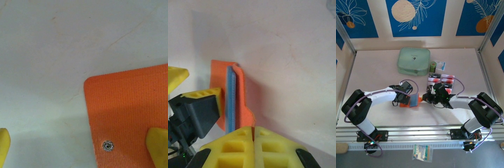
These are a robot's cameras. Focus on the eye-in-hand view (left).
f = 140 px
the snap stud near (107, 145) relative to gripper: right 2 cm, down 1 cm, forward 0 cm
